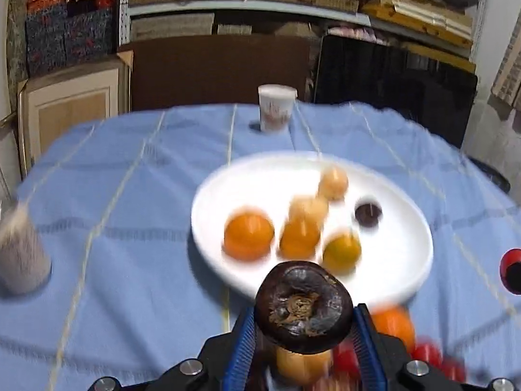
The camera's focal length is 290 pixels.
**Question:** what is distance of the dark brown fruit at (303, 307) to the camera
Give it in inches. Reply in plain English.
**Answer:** The camera is separated from the dark brown fruit at (303, 307) by 4.4 in.

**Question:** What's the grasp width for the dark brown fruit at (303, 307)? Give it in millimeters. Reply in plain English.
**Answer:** The dark brown fruit at (303, 307) is roughly 39 mm across.

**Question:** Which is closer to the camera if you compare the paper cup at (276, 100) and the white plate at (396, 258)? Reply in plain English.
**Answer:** Comparing how far the paper cup at (276, 100) and the white plate at (396, 258) are from the camera, the nearer is the white plate.

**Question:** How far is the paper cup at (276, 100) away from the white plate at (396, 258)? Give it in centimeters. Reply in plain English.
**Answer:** Going straight from the paper cup at (276, 100) to the white plate at (396, 258) covers 35.2 cm.

